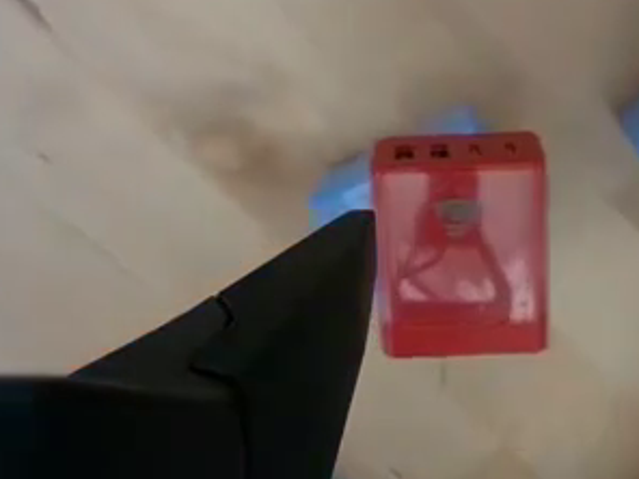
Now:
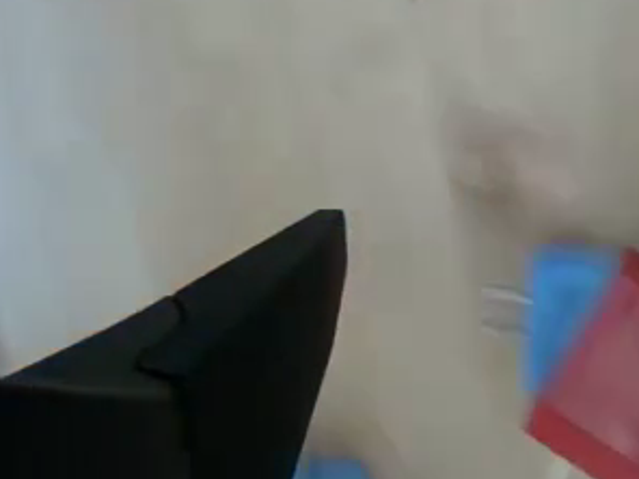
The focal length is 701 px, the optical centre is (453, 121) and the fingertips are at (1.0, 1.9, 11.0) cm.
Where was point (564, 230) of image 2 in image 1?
[333, 153]
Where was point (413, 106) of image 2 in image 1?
[126, 131]
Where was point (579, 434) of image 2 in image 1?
[437, 330]
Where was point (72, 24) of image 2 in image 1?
out of view
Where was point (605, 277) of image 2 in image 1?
[369, 179]
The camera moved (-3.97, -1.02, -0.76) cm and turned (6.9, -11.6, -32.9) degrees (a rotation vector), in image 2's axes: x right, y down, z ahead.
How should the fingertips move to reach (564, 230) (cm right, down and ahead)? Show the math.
Same point in image 1: (333, 153)
Lens distortion: small
With the camera's turn undone = (333, 153) rotated by (-6.9, 11.6, 32.9) degrees = (447, 202)
Parallax in x = 447 - 564 = -117 px
Pixels from centre = 447 - 453 = -6 px
Depth = (focal length * move right - pixels from centre * move ahead) / parallax = (701 * (-3.97) - (-6) * (-0.76)) / (-117) = (-2782.97 - 4.56) / (-117) = -2787.53 / (-117) = 23.8 cm
Right of the camera = (x - centre x) * depth / focal length = (564 - 453) * 23.8 / 701 = 3.8 cm
Down from the camera = (y - centre y) * depth / focal length = (230 - 121) * 23.8 / 701 = 3.7 cm
From the fingertips = (right, down, depth) - fingertips = (3.8, 3.7, 23.8) - (1.0, 1.9, 11.0) = (2.8, 1.8, 12.8) cm
Between the fingers? no
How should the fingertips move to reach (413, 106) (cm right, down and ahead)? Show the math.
Same point in image 1: (126, 131)
Lens distortion: small
With the camera's turn undone = (126, 131) rotated by (-6.9, 11.6, 32.9) degrees = (300, 79)
Parallax in x = 300 - 413 = -113 px
Pixels from centre = 300 - 453 = -153 px
Depth = (focal length * move right - pixels from centre * move ahead) / parallax = (701 * (-3.97) - (-153) * (-0.76)) / (-113) = (-2782.97 - 116.28) / (-113) = -2899.25 / (-113) = 25.7 cm
Right of the camera = (x - centre x) * depth / focal length = (413 - 453) * 25.7 / 701 = -1.5 cm
Down from the camera = (y - centre y) * depth / focal length = (106 - 121) * 25.7 / 701 = -0.5 cm
From the fingertips = (right, down, depth) - fingertips = (-1.5, -0.5, 25.7) - (1.0, 1.9, 11.0) = (-2.5, -2.4, 14.7) cm
Between the fingers? no
